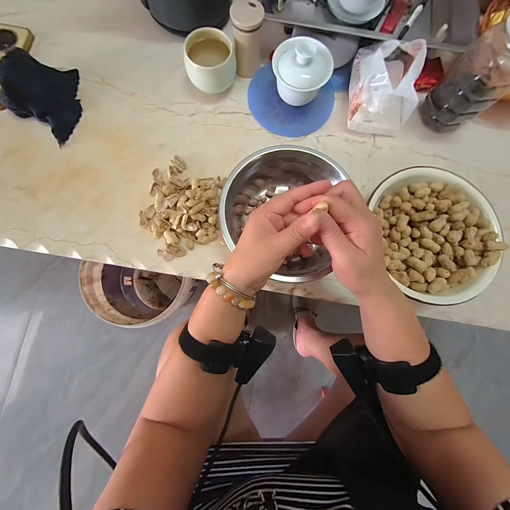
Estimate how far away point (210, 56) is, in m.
0.337
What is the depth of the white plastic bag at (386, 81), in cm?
36.4
